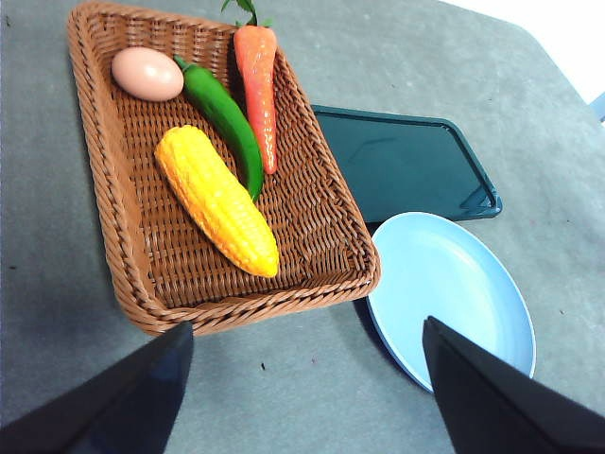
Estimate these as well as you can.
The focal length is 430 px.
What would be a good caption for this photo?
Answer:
A wicker basket of colourful play-style foods sits on a grey surface beside a plate and a dark tray.
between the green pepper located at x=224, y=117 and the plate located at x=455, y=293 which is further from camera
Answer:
the plate
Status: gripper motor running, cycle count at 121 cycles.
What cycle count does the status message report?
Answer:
The status message reports 121 cycles.
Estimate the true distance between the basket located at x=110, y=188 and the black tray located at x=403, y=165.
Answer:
about 0.363 m
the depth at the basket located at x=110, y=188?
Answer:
about 0.278 m
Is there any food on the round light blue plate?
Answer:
No, it's empty
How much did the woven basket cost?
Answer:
Can't tell from the photo
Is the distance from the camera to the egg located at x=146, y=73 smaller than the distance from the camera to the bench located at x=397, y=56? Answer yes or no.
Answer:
yes
